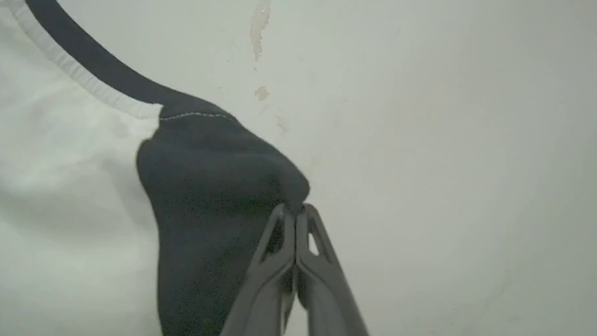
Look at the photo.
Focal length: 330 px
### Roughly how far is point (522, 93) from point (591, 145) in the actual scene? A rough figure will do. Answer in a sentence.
Point (522, 93) and point (591, 145) sit about 3 in from each other.

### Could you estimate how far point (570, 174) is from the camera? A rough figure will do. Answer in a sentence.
Point (570, 174) lies at roughly 12 in from the camera.

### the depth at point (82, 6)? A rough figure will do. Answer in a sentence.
The estimated depth of point (82, 6) from the camera is 18 in.

